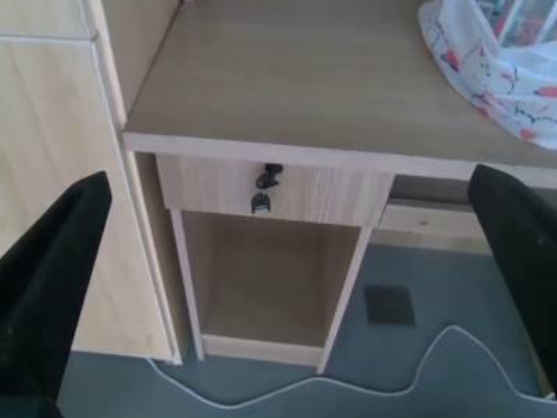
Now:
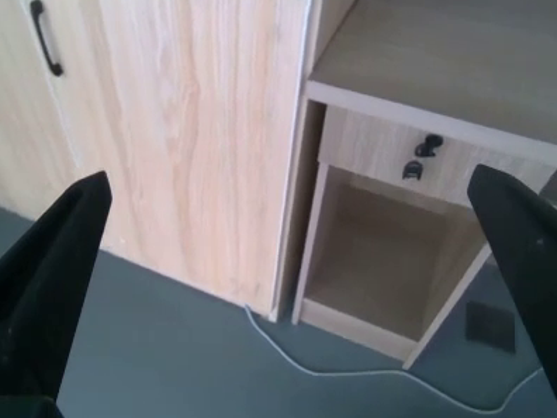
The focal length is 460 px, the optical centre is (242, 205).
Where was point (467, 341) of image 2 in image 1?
[370, 326]
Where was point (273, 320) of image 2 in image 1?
[178, 362]
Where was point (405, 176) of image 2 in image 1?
[255, 209]
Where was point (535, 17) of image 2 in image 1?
[351, 14]
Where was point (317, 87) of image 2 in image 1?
[136, 138]
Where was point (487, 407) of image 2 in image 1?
[402, 386]
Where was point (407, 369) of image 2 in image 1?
[321, 373]
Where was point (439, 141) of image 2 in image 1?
[279, 168]
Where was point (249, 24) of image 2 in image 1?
[36, 84]
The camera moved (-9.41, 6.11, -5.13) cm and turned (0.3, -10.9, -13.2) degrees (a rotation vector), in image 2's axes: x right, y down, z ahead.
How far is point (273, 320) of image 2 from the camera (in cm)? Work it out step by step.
Match in image 1: (178, 362)
Lens distortion: small
Corrected for the turn = (178, 362) rotated by (-0.3, 10.9, 13.2) degrees = (231, 354)
Disparity in x = 231 − 273 = -42 px
Pixels from centre = 231 − 242 = -11 px
Depth = (focal length × move right − pixels from centre × move ahead) / disparity = (460 × (-9.41) − (-11) × (-5.13)) / (-42) = (-4328.6 − 56.43) / (-42) = -4385.03 / (-42) = 104.4 cm
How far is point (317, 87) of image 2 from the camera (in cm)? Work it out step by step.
Match in image 1: (136, 138)
Lens distortion: small
Corrected for the turn = (136, 138) rotated by (-0.3, 10.9, 13.2) degrees = (242, 130)
Disparity in x = 242 − 317 = -75 px
Pixels from centre = 242 − 242 = 0 px
Depth = (focal length × move right − pixels from centre × move ahead) / disparity = (460 × (-9.41) − 0 × (-5.13)) / (-75) = (-4328.6 − 0) / (-75) = -4328.6 / (-75) = 57.7 cm
